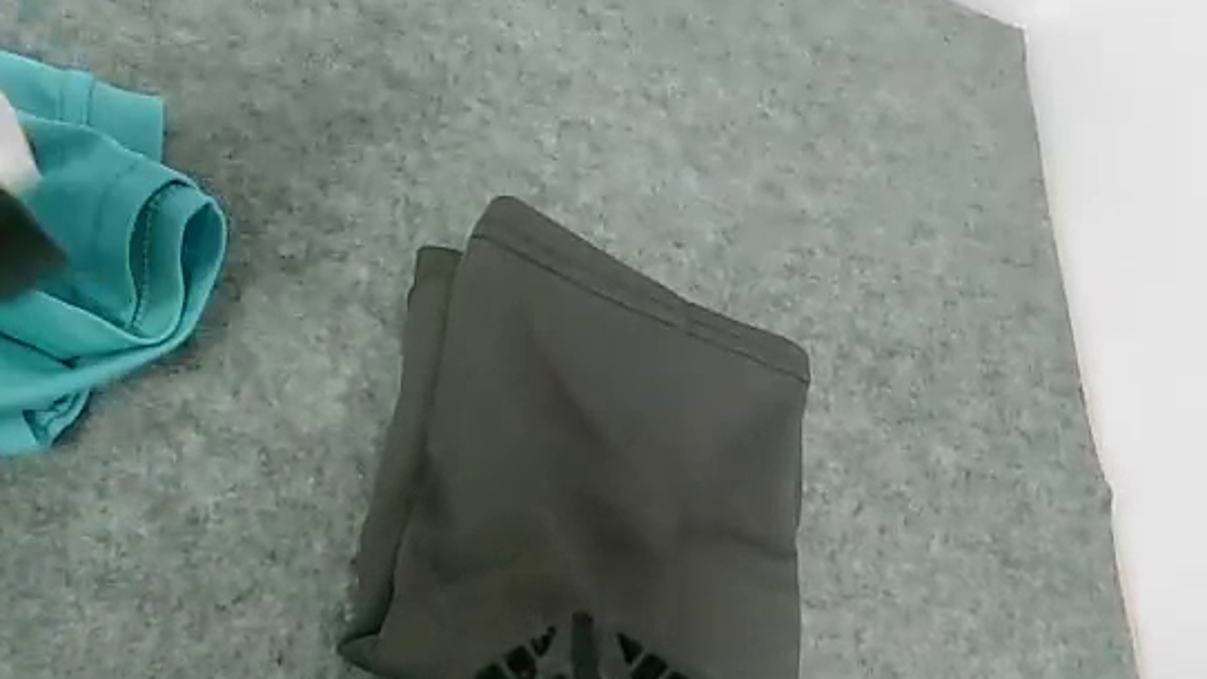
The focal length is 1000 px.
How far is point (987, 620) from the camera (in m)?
0.47
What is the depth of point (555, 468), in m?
0.35
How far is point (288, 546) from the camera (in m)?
0.32
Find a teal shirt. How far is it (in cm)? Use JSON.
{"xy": [14, 363], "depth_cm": 27.5}
